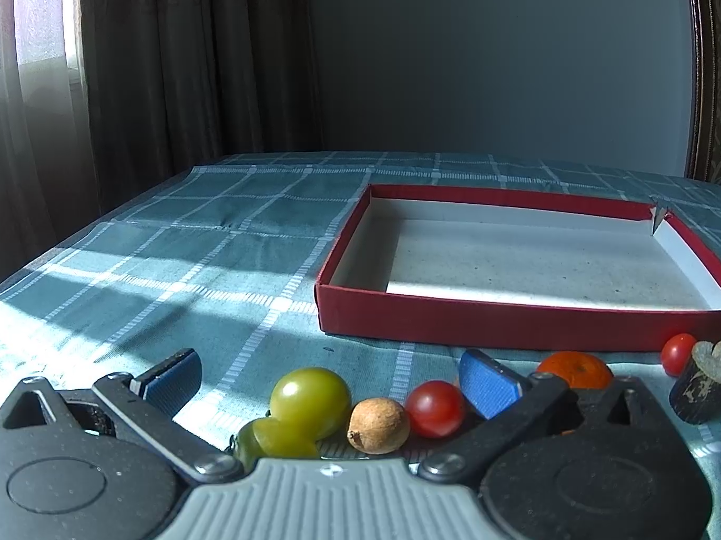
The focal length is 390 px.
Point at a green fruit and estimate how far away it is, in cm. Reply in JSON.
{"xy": [310, 398], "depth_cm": 15.2}
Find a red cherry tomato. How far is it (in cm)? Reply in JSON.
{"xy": [436, 408], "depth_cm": 15.2}
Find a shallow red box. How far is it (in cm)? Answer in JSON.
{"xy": [447, 266], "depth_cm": 28.7}
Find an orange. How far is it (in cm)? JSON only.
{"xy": [582, 370], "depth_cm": 14.4}
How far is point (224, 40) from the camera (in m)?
0.882
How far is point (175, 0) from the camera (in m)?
0.690
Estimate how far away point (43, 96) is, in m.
0.594
